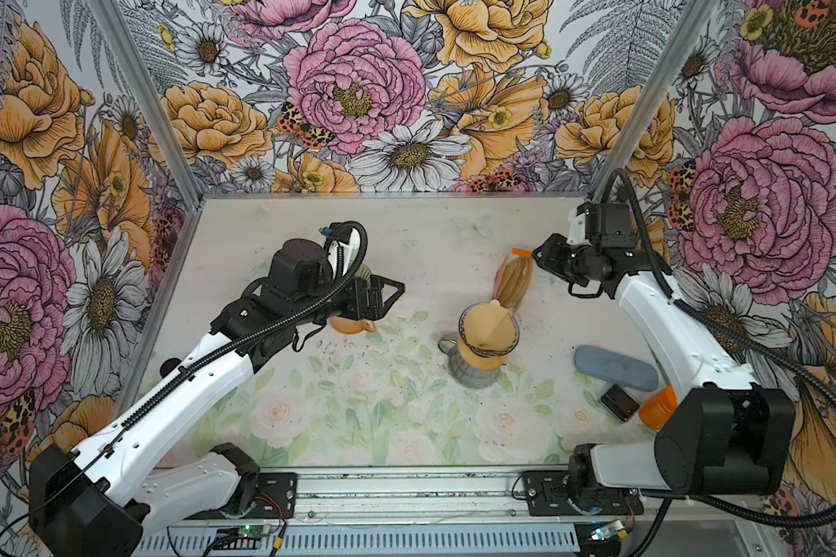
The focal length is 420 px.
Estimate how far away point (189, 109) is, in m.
1.071
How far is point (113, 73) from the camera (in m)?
0.918
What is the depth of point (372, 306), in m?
0.635
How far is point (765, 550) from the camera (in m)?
0.705
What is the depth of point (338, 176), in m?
1.243
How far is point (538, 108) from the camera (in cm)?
107.8
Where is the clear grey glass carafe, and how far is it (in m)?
(465, 374), 0.856 m
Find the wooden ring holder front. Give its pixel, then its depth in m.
(474, 360), 0.807 m
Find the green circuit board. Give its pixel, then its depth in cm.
(599, 534), 72.0 cm
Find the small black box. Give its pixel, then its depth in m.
(616, 399), 0.840 m
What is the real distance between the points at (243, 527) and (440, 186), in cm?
94.5
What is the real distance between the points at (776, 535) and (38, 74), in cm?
146.8
